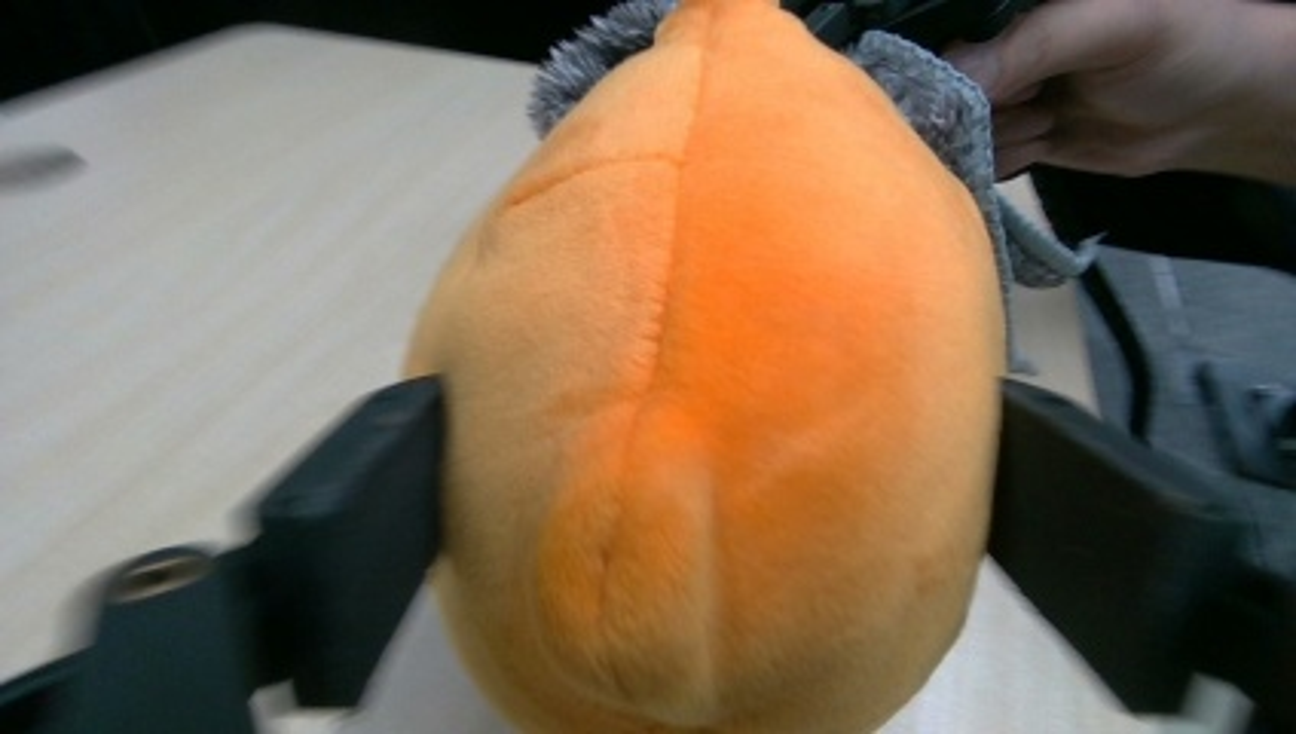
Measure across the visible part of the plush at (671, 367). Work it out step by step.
Actual size ≈ 7.9 cm
Opposite edges: (408, 367), (1001, 367)
Size in pixels = 1001 − 408 = 593 px
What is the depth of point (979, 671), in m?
0.167
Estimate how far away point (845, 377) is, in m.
0.072
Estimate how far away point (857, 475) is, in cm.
7.1
